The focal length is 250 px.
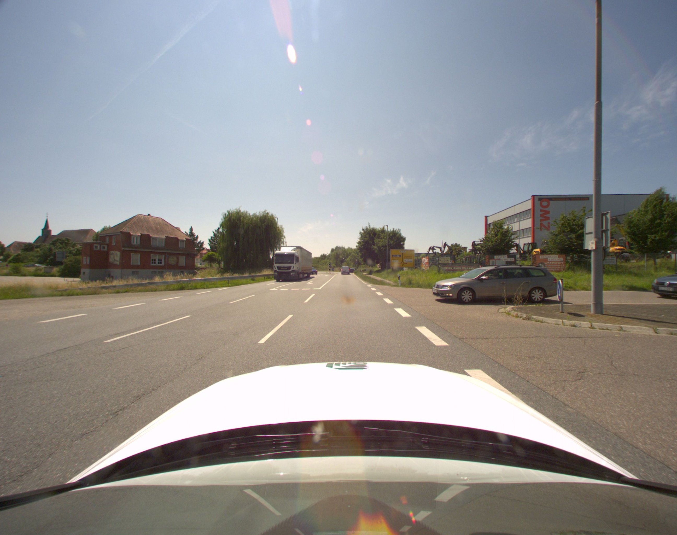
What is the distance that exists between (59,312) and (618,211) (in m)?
70.6

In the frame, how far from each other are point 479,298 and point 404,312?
11.9 ft

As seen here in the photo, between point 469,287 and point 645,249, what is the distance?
28856 millimetres

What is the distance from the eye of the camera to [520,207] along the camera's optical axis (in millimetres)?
51071

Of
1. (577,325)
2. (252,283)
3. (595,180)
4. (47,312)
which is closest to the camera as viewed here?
(577,325)

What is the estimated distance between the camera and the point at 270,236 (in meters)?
51.1

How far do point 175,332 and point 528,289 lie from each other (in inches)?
462

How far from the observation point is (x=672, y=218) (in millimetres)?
23459

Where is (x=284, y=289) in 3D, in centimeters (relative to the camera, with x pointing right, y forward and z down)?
(-401, 1714, 158)

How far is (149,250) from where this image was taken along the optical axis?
157ft

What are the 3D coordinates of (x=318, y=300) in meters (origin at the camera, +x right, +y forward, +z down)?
(-1.11, 11.31, 1.54)

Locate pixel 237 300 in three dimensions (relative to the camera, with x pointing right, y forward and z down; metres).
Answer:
(-4.99, 11.93, 1.62)

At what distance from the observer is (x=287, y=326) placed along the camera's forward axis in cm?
652

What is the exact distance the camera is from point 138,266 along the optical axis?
46682 millimetres

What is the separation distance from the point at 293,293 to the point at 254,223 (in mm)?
39963

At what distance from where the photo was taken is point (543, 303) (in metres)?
9.18

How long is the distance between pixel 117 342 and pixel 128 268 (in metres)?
52.3

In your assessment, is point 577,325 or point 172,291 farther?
point 172,291

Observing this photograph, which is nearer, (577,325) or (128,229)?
(577,325)

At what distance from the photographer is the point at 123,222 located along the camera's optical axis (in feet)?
160

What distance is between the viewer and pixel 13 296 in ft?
51.6

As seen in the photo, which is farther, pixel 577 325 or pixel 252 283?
pixel 252 283

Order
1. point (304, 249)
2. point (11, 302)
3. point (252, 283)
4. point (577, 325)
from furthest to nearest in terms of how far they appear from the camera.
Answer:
point (304, 249), point (252, 283), point (11, 302), point (577, 325)
